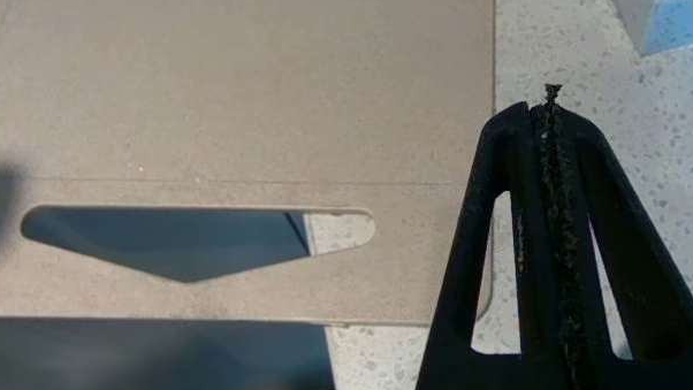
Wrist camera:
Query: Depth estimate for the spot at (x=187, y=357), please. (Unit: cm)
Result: around 78.3cm
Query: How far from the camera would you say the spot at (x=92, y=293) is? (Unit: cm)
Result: around 32.6cm
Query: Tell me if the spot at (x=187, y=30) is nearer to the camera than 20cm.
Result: no
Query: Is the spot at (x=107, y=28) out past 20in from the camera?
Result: no
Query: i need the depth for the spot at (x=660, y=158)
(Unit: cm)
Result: around 30.9cm
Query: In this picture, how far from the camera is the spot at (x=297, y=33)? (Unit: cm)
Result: around 36.3cm
